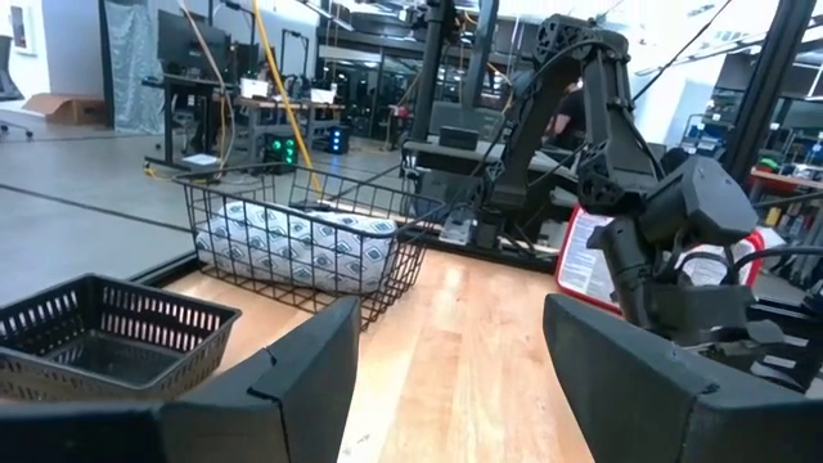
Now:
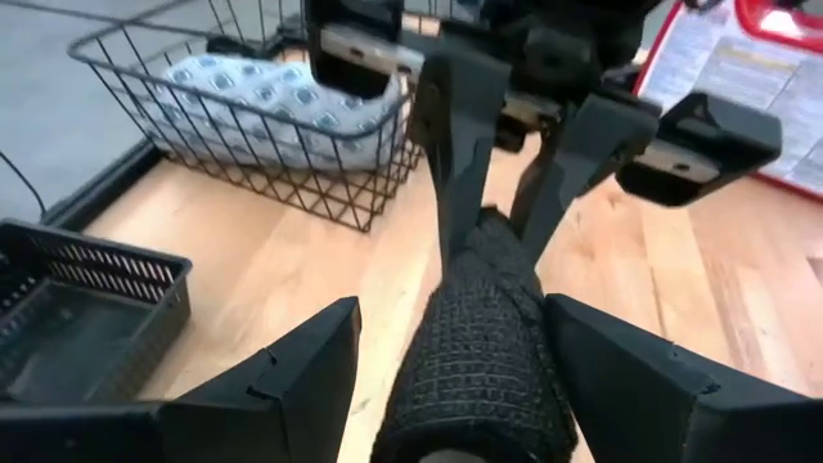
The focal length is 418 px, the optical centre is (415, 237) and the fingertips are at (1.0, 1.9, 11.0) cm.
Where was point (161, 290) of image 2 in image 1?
[201, 338]
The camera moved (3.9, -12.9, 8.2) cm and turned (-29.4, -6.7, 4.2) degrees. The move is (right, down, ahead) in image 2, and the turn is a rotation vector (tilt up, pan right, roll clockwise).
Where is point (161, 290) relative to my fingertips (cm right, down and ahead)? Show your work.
Same point in image 1: (201, 338)
Lens distortion: small
Without the rotation = (201, 338) rotated by (29.4, 6.7, -4.2) degrees = (259, 132)
Parallax in y = 132 - 290 = -158 px
Pixels from centre = 132 - 237 = -105 px
Depth = (focal length · move down - pixels from centre · move ahead) / parallax = (418 · (-12.9) - (-105) · 8.2) / (-158) = (-5392.2 - (-861)) / (-158) = -4531.2 / (-158) = 28.7 cm
Right of the camera ≈ -17.6 cm
Down from the camera ≈ 3.7 cm
Offset = (right, down, depth) - fingertips = (-17.6, 3.7, 28.7) - (1.0, 1.9, 11.0) = (-18.6, 1.8, 17.7) cm
Between the fingers? no
